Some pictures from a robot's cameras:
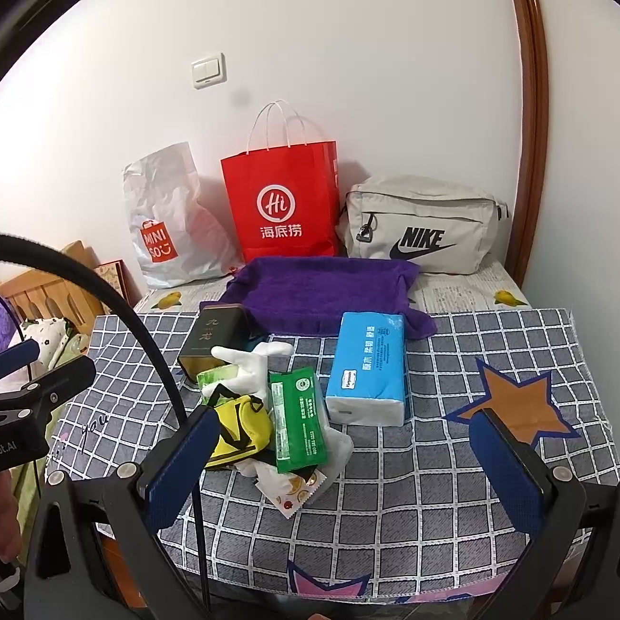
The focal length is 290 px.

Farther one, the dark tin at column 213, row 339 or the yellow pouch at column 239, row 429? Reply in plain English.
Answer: Looking at the dark tin at column 213, row 339 and the yellow pouch at column 239, row 429, the one further back is the dark tin.
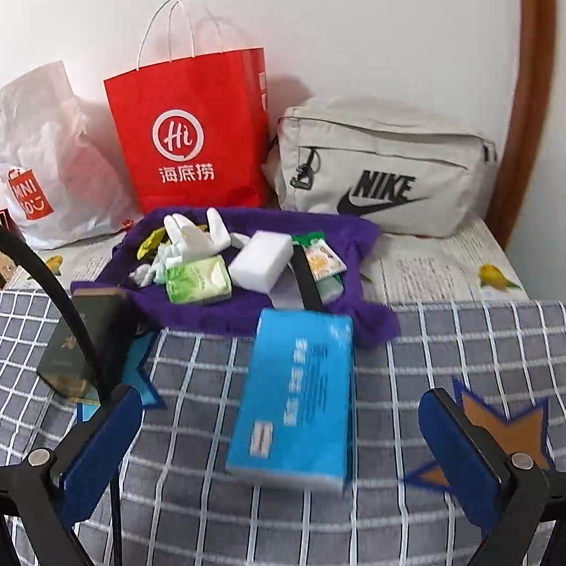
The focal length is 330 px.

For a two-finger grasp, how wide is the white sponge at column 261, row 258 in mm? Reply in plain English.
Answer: The white sponge at column 261, row 258 measures 58 mm across.
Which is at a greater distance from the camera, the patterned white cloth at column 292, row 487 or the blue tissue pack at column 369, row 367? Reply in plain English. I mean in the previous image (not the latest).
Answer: In terms of distance to the camera, between the patterned white cloth at column 292, row 487 and the blue tissue pack at column 369, row 367 the larger belongs to the blue tissue pack.
